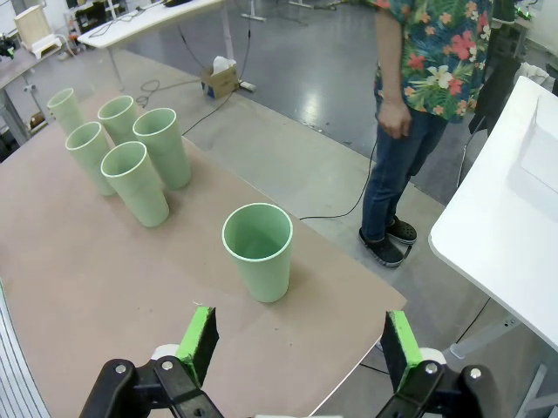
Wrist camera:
Camera distance of point (334, 76)? No need to be exact. It's about 2443 mm away.
distance from camera to point (163, 154)? No need to be exact. About 569 mm from the camera.
Is it more than 2000 mm from the camera to point (370, 393)? Reply YES or NO. NO
Camera-to-point (62, 329) range? No need to be exact. I'd say 523 mm.
Which has the larger depth value, point (305, 136) or point (443, 403)? Point (305, 136) is the more distant one.
Estimate the real-world distance between point (62, 329) and point (370, 393). No need to be exact. It's about 1089 mm.
